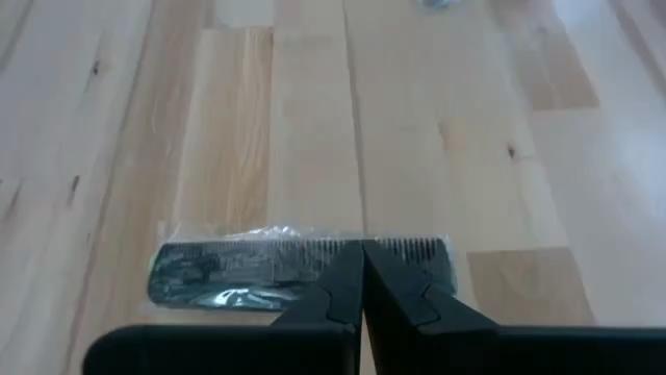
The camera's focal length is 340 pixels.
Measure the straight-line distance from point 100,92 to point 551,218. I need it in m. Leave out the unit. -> 0.242
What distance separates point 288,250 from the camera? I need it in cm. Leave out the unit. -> 14.6
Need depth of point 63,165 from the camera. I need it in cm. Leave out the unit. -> 16.7
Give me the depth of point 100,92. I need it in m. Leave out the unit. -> 0.187
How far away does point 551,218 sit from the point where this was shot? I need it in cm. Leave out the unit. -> 15.3
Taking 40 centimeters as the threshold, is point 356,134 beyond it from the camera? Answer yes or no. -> No
